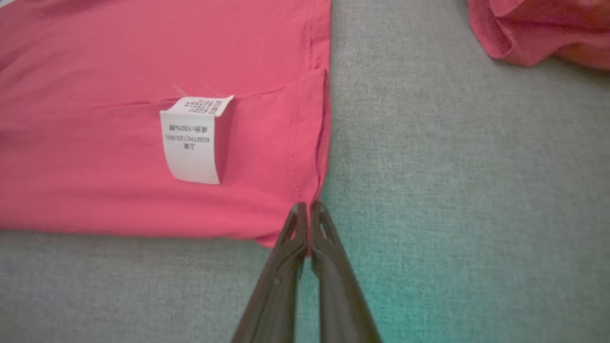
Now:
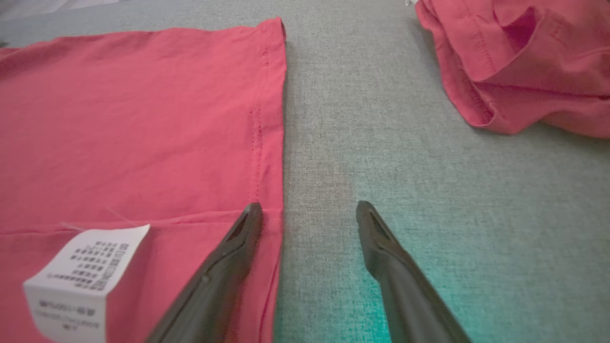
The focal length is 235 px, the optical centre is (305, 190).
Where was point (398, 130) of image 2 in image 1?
[425, 59]
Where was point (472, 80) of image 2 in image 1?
[496, 15]
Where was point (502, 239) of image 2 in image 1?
[507, 146]
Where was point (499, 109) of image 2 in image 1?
[518, 42]
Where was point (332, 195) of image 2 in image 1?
[366, 107]
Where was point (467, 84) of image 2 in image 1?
[492, 21]
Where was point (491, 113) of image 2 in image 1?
[510, 45]
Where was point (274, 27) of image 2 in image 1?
out of view
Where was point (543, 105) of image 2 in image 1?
[559, 39]
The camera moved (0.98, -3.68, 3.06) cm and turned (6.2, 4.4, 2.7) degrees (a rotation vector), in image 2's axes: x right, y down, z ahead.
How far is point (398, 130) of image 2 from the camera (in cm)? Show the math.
Same point in image 1: (425, 59)
Lens distortion: small
With the camera's turn undone = (425, 59) rotated by (-6.2, -4.4, -2.7) degrees = (392, 90)
Shift in y = 90 - 130 = -40 px
Pixels from centre = 90 - 190 = -100 px
Depth = (focal length × move down - pixels from centre × move ahead) / shift = (235 × (-3.68) - (-100) × 3.06) / (-40) = (-864.8 - (-306)) / (-40) = -558.8 / (-40) = 14.0 cm
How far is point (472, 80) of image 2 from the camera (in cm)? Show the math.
Same point in image 1: (496, 15)
Lens distortion: too large to triangulate
Depth by eye ≈ 12.7 cm
